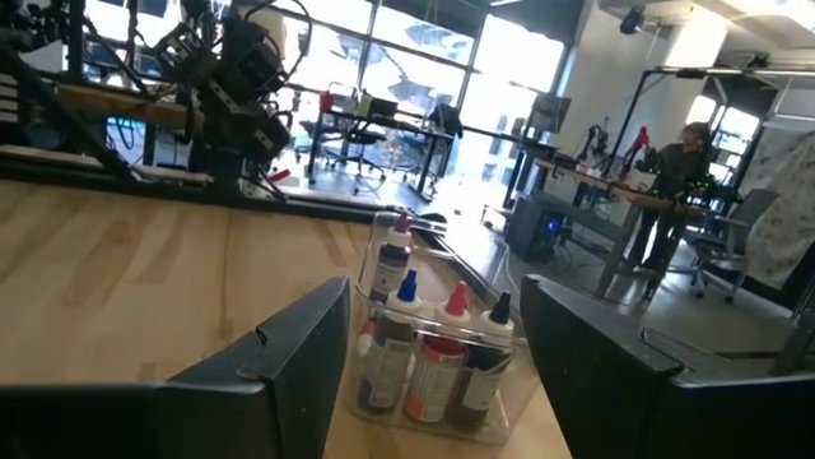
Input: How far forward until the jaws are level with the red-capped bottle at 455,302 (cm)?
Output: The red-capped bottle at 455,302: 18.1 cm.
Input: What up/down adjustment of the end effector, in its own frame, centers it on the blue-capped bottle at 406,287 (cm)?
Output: The gripper's vertical error to the blue-capped bottle at 406,287, expressed in its own frame, is 9.7 cm down.
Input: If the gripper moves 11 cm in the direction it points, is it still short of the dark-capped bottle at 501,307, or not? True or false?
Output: true
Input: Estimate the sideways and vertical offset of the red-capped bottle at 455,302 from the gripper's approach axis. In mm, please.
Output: Aligning the claw with the red-capped bottle at 455,302 in the gripper's frame takes 27 mm to the right and 107 mm down.
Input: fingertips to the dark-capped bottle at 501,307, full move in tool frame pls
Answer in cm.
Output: It's 6.3 cm to the right, 11.4 cm down and 18.4 cm forward in the gripper's frame.
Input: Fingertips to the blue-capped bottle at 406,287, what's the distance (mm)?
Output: It measures 210 mm.
